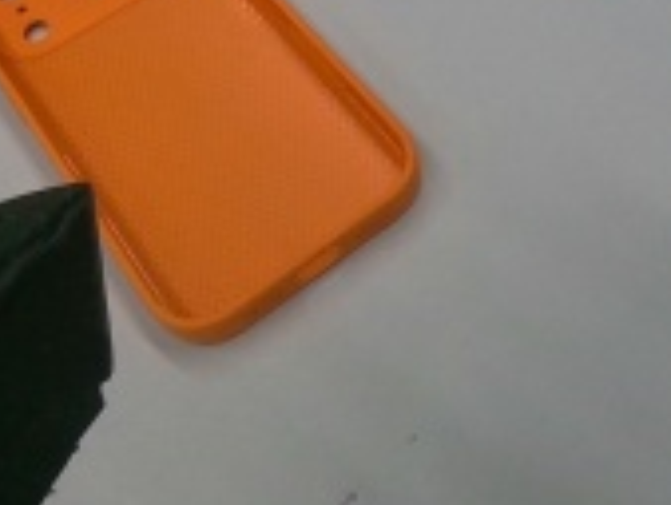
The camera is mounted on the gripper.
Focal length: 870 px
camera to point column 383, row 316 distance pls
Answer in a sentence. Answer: The estimated depth of point column 383, row 316 from the camera is 8.1 inches.
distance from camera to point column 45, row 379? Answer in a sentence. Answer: Point column 45, row 379 has a depth from the camera of 2.9 inches.
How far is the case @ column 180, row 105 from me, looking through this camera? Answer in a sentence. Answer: From the look of it, the case @ column 180, row 105 is 9.4 inches from the camera.
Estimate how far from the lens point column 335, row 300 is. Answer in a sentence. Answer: From the viewpoint of this photo, point column 335, row 300 is 8.2 inches away.
